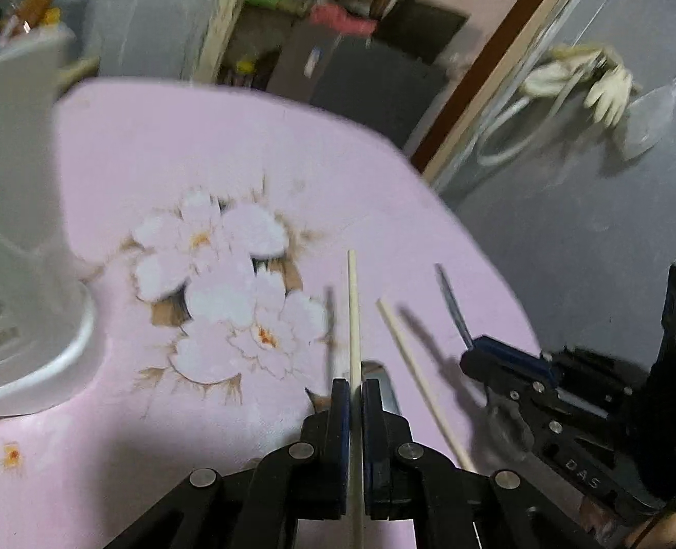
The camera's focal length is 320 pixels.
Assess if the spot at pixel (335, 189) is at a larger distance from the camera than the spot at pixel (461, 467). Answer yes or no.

yes

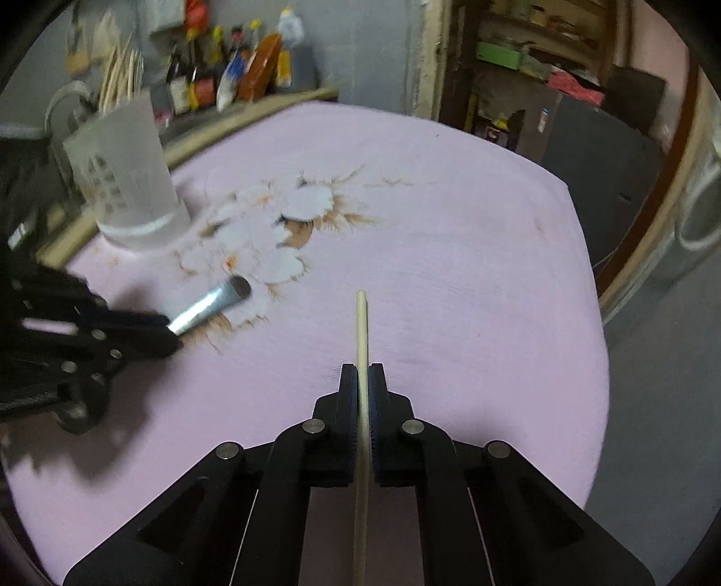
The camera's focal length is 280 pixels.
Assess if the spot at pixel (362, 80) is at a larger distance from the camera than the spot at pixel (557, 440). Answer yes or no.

yes

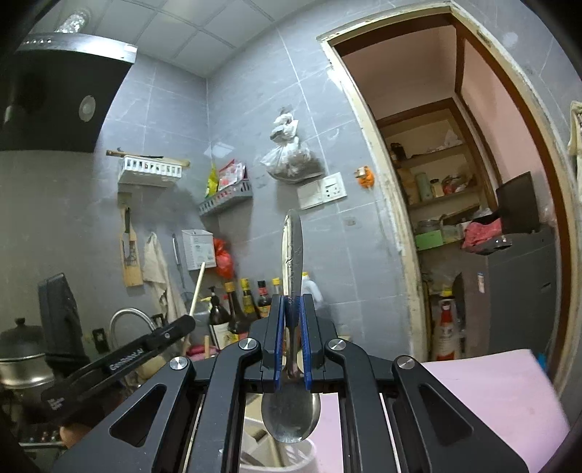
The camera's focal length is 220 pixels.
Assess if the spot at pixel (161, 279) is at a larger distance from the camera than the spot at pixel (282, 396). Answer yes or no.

yes

